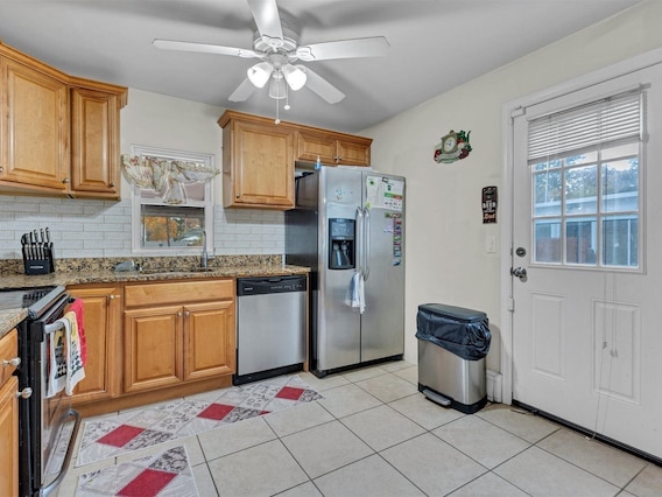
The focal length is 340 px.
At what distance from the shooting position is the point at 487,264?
2650mm

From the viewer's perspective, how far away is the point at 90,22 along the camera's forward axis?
6.74ft

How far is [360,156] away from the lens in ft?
12.6

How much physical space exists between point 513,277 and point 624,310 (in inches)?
25.7

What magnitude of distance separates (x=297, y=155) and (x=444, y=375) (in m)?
2.34

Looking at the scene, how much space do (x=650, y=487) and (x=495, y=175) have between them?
197 cm

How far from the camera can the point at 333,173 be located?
9.95ft

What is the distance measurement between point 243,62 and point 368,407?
2.65 meters

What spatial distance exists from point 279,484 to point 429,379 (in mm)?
1391

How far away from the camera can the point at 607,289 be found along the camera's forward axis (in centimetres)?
201

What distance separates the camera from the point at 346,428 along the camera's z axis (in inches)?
86.4

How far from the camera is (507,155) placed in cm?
249

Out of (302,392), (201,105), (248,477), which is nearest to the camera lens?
(248,477)

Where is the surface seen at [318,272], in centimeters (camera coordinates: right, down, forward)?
(-11, 21, 305)

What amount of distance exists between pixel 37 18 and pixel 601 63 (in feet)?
10.9

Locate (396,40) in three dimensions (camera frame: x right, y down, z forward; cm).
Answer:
(43, -134, 222)

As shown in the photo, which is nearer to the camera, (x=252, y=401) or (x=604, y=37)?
(x=604, y=37)

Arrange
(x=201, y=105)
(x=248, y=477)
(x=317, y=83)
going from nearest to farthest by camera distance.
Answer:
1. (x=248, y=477)
2. (x=317, y=83)
3. (x=201, y=105)

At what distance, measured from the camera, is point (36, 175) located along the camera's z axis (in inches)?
90.1

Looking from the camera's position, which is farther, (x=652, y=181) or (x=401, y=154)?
(x=401, y=154)

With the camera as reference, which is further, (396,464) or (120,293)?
(120,293)

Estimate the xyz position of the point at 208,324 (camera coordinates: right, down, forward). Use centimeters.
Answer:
(-96, 59, 268)

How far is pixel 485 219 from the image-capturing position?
2.65m
